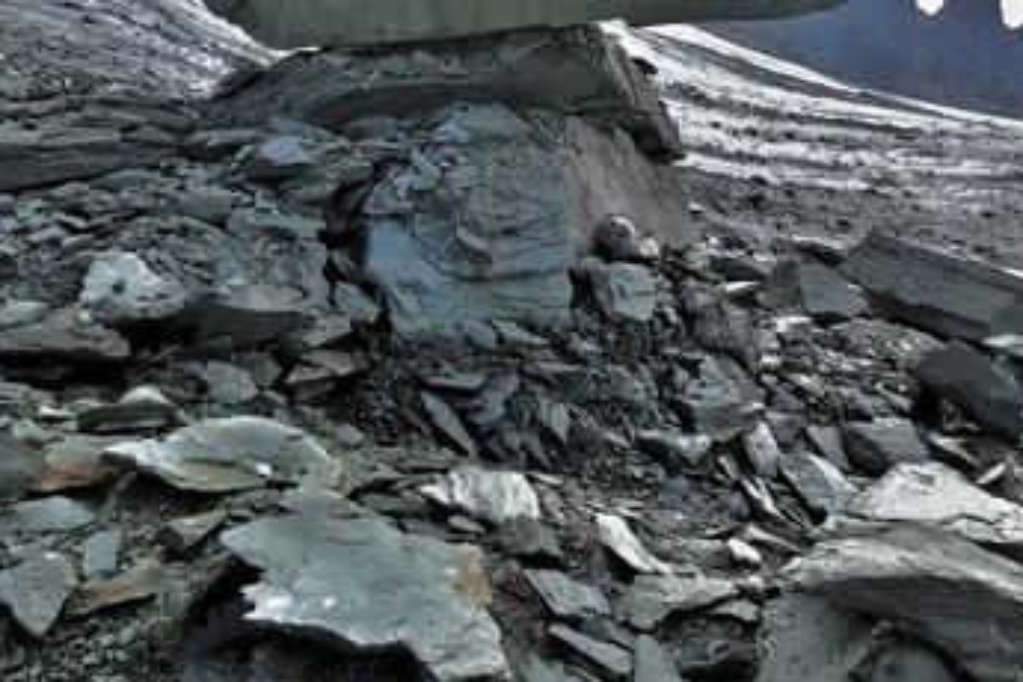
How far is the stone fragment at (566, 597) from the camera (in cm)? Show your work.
Endpoints: (522, 573), (608, 612)
True size: about 26.2 cm
Size in pixels = sqrt((608 - 522)^2 + (612 - 573)^2) = 94 px
Focal length: about 900 px
Distance = focal length * true size / size in pixels = 900 * 26.2 / 94 = 250.9 cm
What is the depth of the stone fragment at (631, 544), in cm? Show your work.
Endpoints: (597, 512), (655, 574)
True size: about 26.5 cm
Size in pixels = sqrt((655 - 597)^2 + (574 - 512)^2) = 85 px
Distance = focal length * true size / size in pixels = 900 * 26.5 / 85 = 280.6 cm
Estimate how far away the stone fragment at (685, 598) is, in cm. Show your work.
Endpoints: (627, 624), (735, 582)
True size: about 34.0 cm
Size in pixels = sqrt((735 - 627)^2 + (624 - 582)^2) = 116 px
Distance = focal length * true size / size in pixels = 900 * 34.0 / 116 = 263.8 cm
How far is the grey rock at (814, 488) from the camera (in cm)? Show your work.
Endpoints: (786, 453), (843, 511)
True size: about 34.6 cm
Size in pixels = sqrt((843 - 786)^2 + (511 - 453)^2) = 81 px
Distance = focal length * true size / size in pixels = 900 * 34.6 / 81 = 384.4 cm
